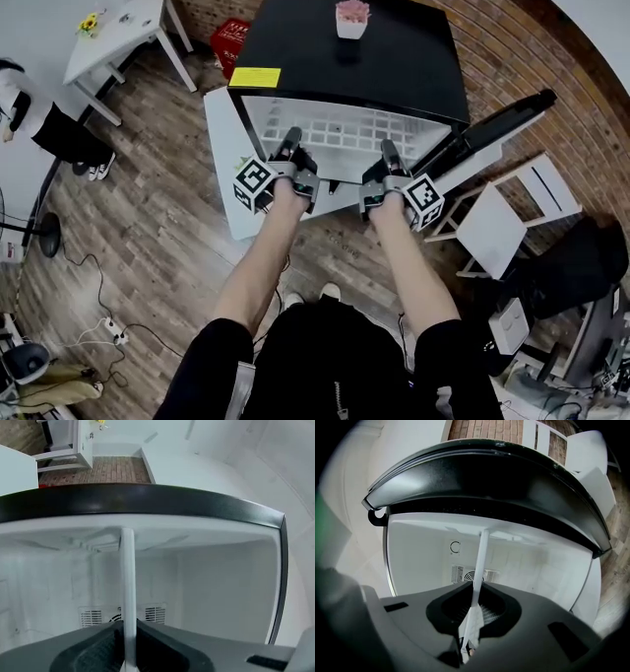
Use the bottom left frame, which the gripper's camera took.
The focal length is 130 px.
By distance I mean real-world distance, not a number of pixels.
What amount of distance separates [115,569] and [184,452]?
7.795ft

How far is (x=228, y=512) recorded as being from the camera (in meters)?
0.096

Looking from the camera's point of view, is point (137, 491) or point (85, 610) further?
point (85, 610)

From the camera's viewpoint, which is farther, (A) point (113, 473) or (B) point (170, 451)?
(B) point (170, 451)

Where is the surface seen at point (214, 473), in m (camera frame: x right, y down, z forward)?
(0.835, -1.032, 1.768)

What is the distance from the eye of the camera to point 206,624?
0.217 meters

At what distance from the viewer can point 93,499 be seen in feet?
0.221

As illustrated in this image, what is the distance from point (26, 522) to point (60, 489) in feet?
0.108

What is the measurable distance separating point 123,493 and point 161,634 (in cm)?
9.2

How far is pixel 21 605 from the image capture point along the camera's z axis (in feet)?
0.576

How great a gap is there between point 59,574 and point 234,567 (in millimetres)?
321

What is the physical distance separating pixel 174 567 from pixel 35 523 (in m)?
0.279

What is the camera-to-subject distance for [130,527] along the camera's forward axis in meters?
0.090

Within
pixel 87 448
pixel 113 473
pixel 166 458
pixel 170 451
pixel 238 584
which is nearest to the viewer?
pixel 238 584

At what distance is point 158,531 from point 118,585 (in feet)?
0.665

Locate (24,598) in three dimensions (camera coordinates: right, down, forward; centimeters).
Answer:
(-29.4, 11.7, 18.4)

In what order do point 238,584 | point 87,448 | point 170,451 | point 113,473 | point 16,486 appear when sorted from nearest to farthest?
point 238,584 → point 16,486 → point 87,448 → point 113,473 → point 170,451

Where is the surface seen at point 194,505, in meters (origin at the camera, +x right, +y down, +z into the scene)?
(0.024, -0.027, 0.086)

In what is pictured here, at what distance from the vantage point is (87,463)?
1.221m

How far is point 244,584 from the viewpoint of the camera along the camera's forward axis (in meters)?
0.166

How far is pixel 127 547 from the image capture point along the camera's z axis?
8.8cm

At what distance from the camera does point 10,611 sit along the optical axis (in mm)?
147

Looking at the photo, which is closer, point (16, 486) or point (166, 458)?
point (16, 486)
